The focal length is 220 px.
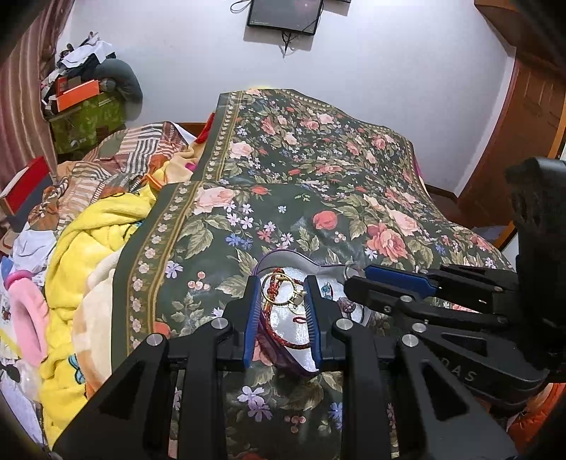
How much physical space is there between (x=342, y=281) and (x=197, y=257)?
0.426 ft

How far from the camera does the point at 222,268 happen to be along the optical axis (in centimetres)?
18.1

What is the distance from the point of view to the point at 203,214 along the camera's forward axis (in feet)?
0.715

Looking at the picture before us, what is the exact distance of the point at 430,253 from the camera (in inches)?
8.95

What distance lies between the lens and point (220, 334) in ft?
0.240

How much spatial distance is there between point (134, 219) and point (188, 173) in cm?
16.1

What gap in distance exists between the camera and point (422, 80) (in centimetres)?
106.0

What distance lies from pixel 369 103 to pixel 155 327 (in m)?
1.601

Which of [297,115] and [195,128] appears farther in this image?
[195,128]

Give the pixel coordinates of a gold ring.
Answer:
[279,292]

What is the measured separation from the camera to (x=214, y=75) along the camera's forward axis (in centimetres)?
105.8

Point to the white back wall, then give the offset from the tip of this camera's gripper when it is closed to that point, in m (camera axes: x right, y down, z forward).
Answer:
[371,64], offset (0.567, -1.093, 0.897)

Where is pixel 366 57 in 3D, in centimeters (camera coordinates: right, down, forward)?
(52.2, -108.3, 99.8)

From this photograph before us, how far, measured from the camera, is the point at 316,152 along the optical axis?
0.526 meters

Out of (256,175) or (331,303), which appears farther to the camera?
(256,175)

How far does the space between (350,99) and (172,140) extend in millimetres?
1140

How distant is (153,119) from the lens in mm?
1193

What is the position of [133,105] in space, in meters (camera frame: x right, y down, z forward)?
(-1.065, -0.859, 1.076)
